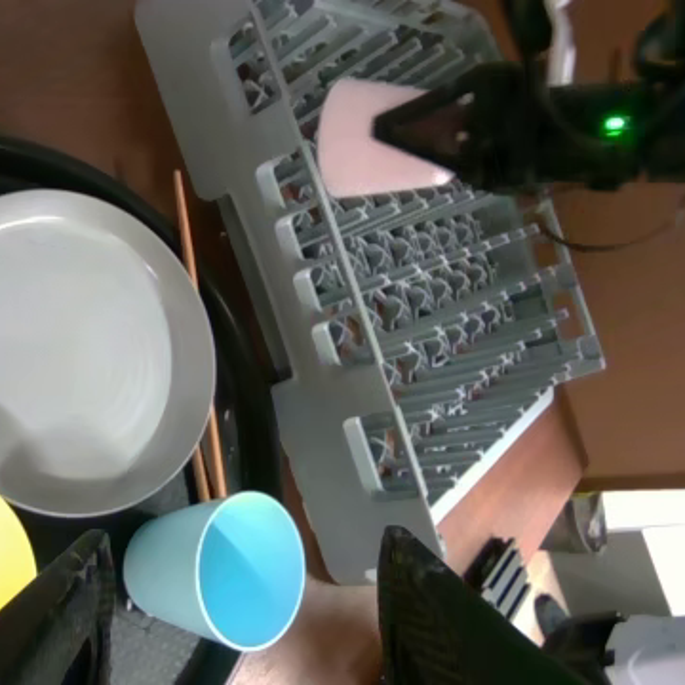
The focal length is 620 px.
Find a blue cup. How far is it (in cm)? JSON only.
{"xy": [214, 564], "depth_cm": 36.8}
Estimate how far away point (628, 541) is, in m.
2.28
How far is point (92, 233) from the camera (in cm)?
38.4
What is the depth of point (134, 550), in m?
0.35
